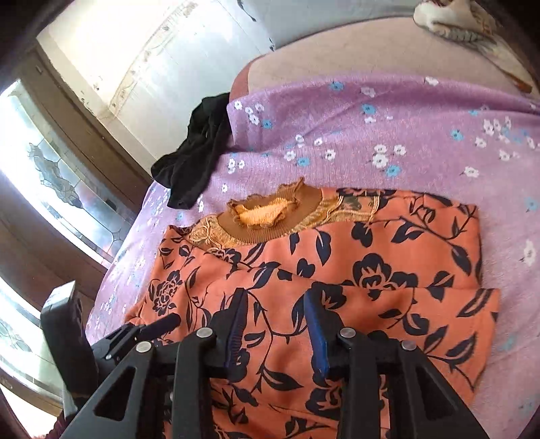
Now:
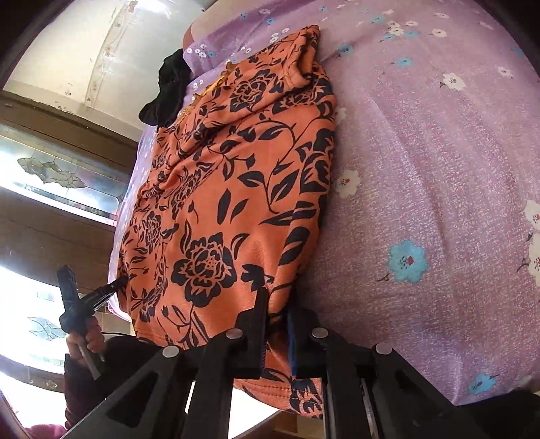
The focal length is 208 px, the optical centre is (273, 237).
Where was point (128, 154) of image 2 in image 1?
[136, 187]
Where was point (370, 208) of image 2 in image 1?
out of view
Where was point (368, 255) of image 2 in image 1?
out of view
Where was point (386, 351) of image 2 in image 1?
on the gripper
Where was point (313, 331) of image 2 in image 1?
on the gripper
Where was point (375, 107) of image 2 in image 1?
out of view
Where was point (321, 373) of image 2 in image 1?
on the gripper
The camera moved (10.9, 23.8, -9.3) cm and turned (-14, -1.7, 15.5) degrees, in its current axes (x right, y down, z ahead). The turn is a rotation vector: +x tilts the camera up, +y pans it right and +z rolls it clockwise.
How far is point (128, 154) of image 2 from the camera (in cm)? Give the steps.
Same point in image 1: (136, 187)
Lens distortion: too large to triangulate
Depth by eye ≈ 103.8 cm
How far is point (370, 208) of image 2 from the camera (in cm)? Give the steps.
Same point in image 1: out of view, so can't triangulate
Depth by eye ≈ 11.2 cm
